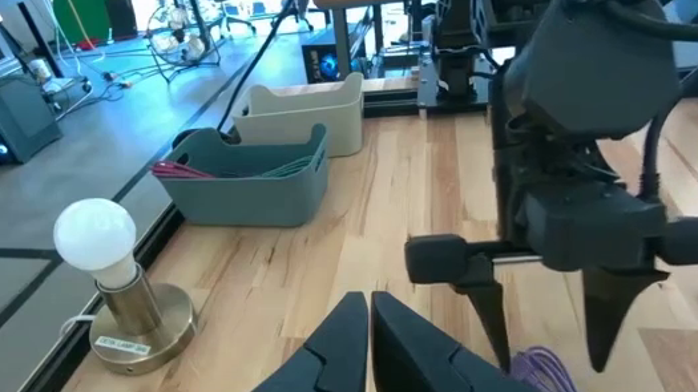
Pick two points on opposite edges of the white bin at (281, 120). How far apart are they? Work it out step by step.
Real size: about 16.3 cm
Edge pixels: (247, 114), (362, 114)
Size in pixels = 362 - 247 = 115 px
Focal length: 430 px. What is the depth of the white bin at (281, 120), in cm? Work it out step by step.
Depth = focal length * real size / size in pixels = 430 * 16.3 / 115 = 60.9 cm
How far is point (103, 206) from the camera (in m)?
0.344
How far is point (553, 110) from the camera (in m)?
0.187
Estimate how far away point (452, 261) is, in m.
0.301
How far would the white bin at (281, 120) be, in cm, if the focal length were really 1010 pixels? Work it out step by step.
Depth = focal length * real size / size in pixels = 1010 * 16.3 / 115 = 143.2 cm
